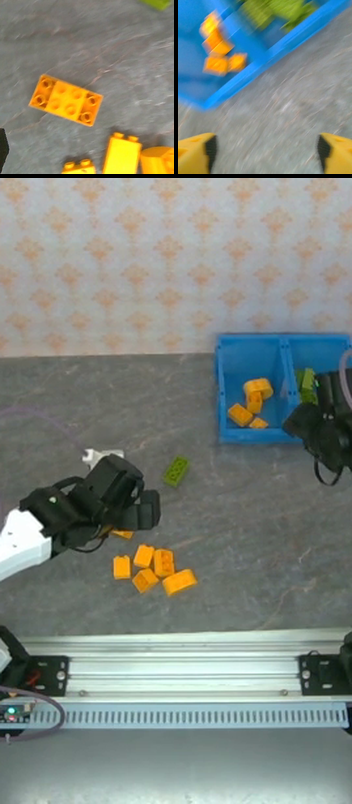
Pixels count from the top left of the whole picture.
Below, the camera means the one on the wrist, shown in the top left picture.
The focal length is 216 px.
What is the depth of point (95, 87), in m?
0.235
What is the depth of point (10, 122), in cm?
21.6
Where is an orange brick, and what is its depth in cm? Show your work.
Position in the image: (65, 100)
Edge pixels: (35, 89), (97, 111)
Size in the image = sqrt((97 - 35)^2 + (111 - 89)^2) = 66 px
Real size: about 6.5 cm
Depth = focal length * real size / size in the image = 216 * 6.5 / 66 = 21.3 cm
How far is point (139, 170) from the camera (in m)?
0.226
